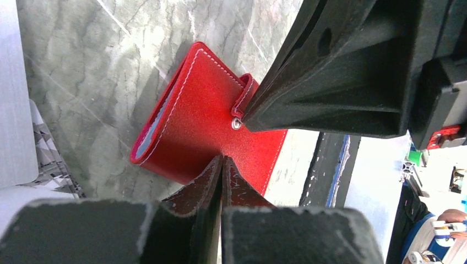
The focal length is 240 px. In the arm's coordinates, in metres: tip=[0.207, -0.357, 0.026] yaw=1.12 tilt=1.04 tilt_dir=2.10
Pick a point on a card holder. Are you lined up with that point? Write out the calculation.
Card holder: pixel (195, 130)
Going straight down, the gripper lands at: (207, 157)
Offset right in the image ≈ -0.021 m
Offset up in the image ≈ 0.020 m
Image right, in the arm's axes = (cos(yaw), sin(yaw)) = (cos(1.12), sin(1.12)) = (0.436, 0.900)
Image up, in the arm's axes = (-sin(yaw), cos(yaw)) = (-0.900, 0.436)
Move = offset right · image right + offset up · image up = -0.021 · (0.436, 0.900) + 0.020 · (-0.900, 0.436) = (-0.027, -0.010) m
Goal = tip + move = (0.207, -0.357) + (-0.027, -0.010) = (0.180, -0.367) m
Length of the move = √((-0.027)² + (-0.010)²) = 0.029 m
Lined up (within 0.02 m)? 0.029 ≥ 0.02, so no
